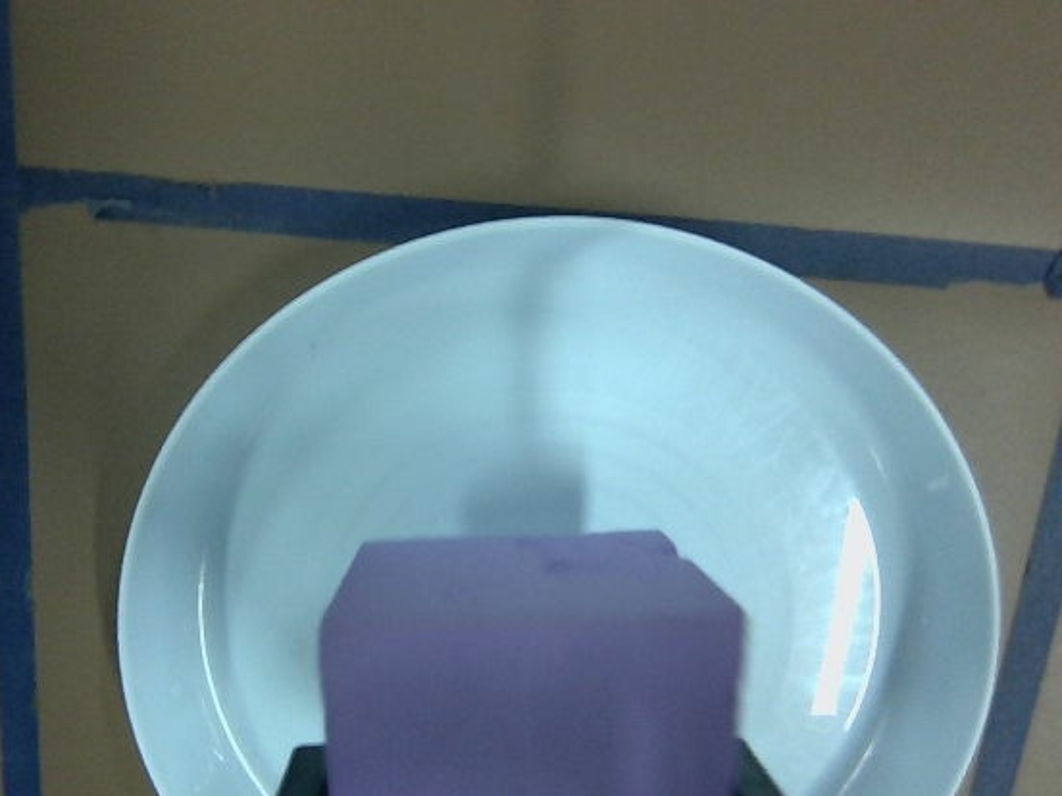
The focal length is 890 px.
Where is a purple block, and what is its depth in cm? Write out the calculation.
Location: (530, 693)
Endpoints: (328, 727), (733, 727)
Size in the image = 733 − 328 = 405 px
Physical size ≈ 6.0 cm
Distance from the camera = focal length × physical size ÷ size in the image = 890 × 6.0 ÷ 405 = 13.2 cm
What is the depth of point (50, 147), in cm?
19.0
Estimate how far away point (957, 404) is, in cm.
20.8
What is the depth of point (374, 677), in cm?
13.0
